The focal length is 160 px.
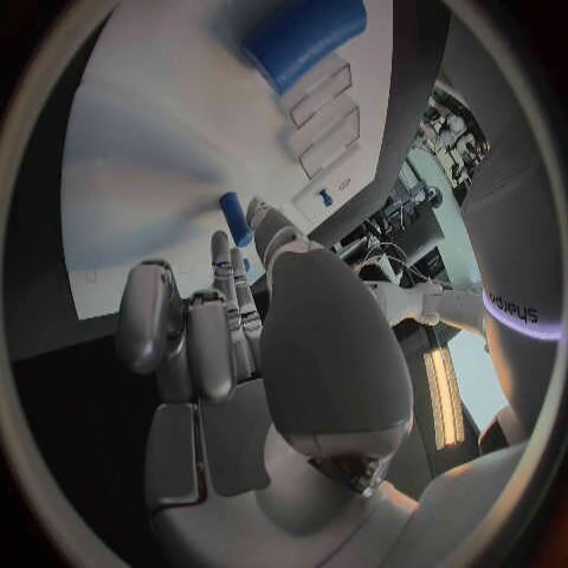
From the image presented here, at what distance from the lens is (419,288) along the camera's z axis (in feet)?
1.332

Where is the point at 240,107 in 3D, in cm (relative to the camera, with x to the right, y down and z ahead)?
(-2.6, -9.3, 7.9)

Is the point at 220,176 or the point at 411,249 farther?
the point at 411,249

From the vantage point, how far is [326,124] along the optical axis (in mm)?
107

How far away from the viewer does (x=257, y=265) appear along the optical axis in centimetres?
34.7

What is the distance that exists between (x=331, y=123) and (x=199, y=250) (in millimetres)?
179

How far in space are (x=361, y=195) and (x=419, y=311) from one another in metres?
0.344

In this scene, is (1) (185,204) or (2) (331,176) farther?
(2) (331,176)

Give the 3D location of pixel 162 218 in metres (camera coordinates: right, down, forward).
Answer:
(-0.101, -0.044, 0.110)

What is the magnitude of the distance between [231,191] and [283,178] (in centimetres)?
6.1

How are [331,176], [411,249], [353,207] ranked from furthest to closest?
[411,249] > [353,207] > [331,176]

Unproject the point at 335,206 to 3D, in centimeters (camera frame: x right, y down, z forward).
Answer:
(11.5, -12.8, 30.8)

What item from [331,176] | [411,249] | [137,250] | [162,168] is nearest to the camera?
[162,168]

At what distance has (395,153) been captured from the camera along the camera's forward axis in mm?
238

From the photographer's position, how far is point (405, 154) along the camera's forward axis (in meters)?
0.259

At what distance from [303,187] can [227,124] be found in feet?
0.435

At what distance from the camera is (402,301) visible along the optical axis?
383mm

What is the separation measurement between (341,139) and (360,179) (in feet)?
0.550

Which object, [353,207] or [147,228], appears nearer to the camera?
[147,228]

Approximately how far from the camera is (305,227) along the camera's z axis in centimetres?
32.1

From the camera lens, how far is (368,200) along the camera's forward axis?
0.418 metres

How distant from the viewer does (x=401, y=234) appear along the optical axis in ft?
3.961

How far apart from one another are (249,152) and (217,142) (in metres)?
0.030
